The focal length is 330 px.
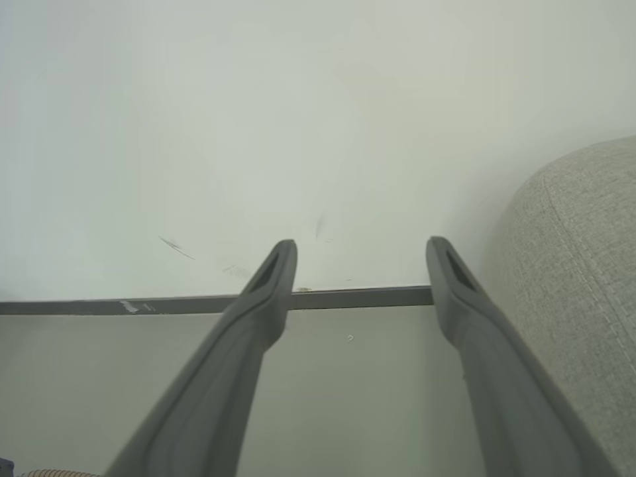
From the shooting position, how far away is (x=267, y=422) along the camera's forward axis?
18.31 inches

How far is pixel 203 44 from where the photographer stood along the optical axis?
0.327m

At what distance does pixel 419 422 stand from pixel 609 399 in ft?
1.091

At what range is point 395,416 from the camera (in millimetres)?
424

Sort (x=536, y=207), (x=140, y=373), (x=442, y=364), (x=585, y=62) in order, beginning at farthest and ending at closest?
(x=140, y=373)
(x=442, y=364)
(x=585, y=62)
(x=536, y=207)

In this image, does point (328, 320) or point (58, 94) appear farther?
point (328, 320)

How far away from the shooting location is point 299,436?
43.9 centimetres

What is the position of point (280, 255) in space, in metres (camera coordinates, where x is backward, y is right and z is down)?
(-0.100, -0.011, 0.005)

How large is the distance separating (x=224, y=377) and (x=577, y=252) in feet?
0.616

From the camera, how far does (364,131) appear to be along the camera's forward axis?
35.6 cm

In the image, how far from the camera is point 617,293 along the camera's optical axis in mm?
138

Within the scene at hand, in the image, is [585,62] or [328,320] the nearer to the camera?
[585,62]

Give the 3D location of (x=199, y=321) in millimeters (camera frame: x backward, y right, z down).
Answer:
(-647, -225, 160)

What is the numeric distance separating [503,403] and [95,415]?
0.676 m

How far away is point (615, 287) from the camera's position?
140mm

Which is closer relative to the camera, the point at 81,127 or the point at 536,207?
the point at 536,207

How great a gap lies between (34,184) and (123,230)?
0.136 meters

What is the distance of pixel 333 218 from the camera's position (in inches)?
17.67

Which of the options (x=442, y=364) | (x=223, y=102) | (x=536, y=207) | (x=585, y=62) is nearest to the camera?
(x=536, y=207)

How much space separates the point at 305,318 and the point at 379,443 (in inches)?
9.27

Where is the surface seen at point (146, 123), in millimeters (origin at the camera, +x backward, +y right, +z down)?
(-401, -202, -136)

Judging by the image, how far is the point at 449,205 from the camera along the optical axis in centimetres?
40.0

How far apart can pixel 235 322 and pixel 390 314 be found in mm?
499
